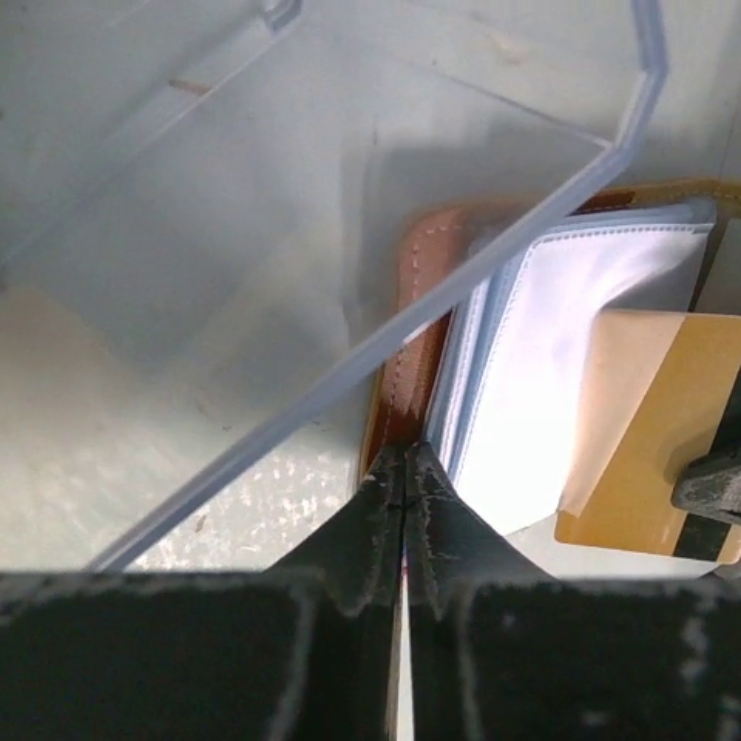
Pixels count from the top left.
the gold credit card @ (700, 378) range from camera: 16.3 cm
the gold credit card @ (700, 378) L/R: right
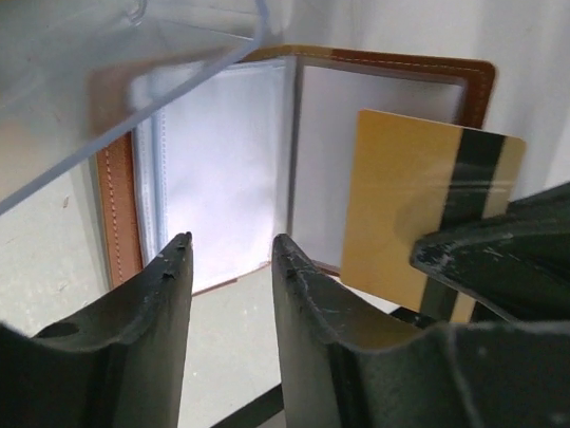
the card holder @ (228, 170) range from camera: 18.6 cm
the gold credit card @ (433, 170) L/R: right
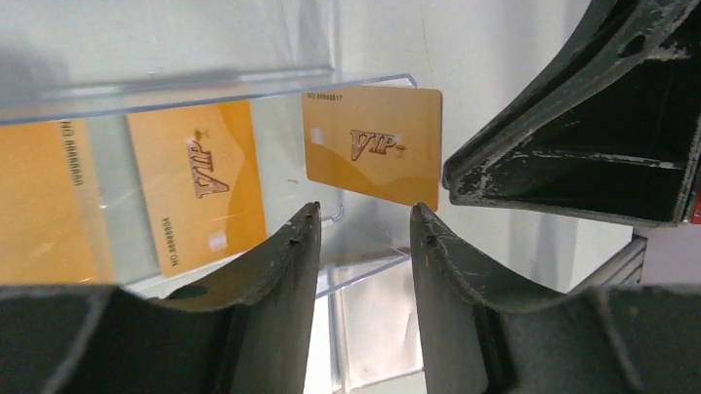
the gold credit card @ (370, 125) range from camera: 18.5 cm
